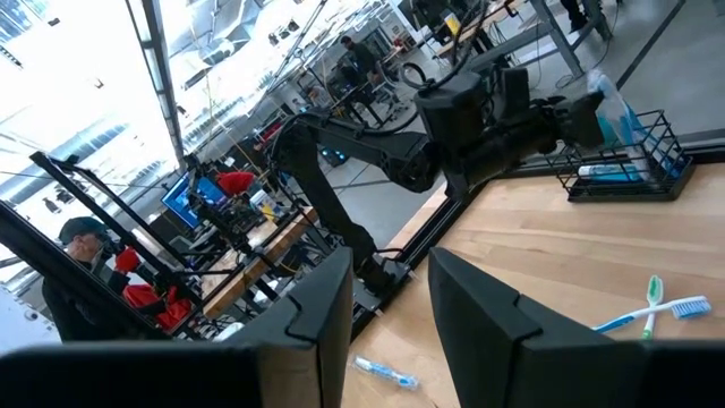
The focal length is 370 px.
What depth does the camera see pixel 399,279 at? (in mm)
780 millimetres

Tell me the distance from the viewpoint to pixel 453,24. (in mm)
3661 millimetres

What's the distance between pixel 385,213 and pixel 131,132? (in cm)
347.2 centimetres

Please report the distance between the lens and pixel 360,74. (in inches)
207.6 inches

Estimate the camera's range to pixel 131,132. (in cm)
466.8 centimetres

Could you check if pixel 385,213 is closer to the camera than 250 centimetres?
no

